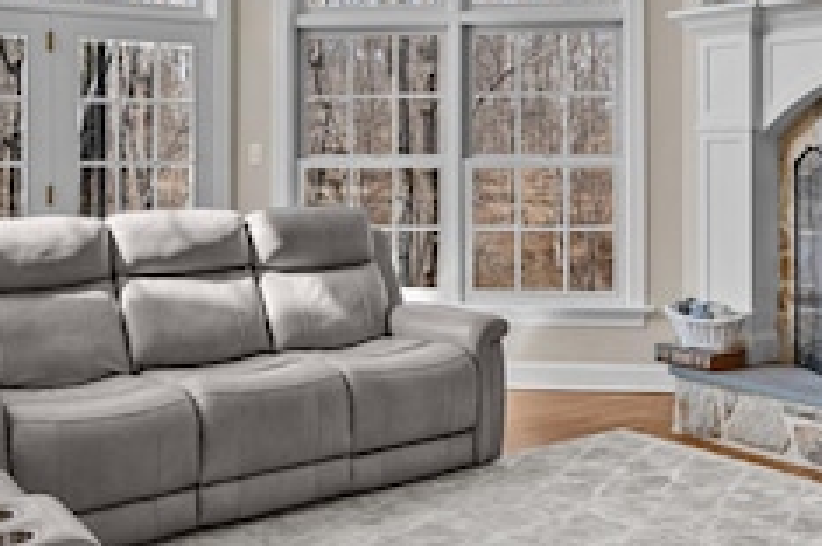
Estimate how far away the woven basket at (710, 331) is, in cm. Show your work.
Opposite edges: (669, 327), (748, 332)
Real size: about 34.6 cm
Size in pixels = sqrt((748 - 669)^2 + (332 - 327)^2) = 79 px
Focal length: about 1120 px
Depth = focal length * real size / size in pixels = 1120 * 34.6 / 79 = 490.5 cm
